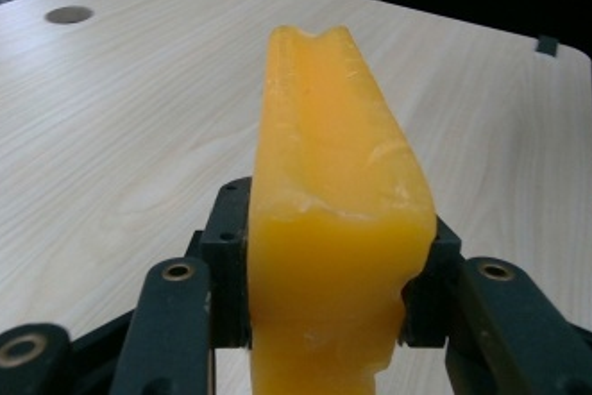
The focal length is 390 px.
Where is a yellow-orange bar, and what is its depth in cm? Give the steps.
Location: (342, 215)
Edges: (251, 210), (433, 210)
Size in pixels = 433 - 251 = 182 px
Physical size ≈ 3.0 cm
Depth = focal length * physical size / size in pixels = 390 * 3.0 / 182 = 6.4 cm
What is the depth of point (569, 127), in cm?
31.8
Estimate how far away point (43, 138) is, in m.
0.27
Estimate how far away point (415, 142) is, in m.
0.29
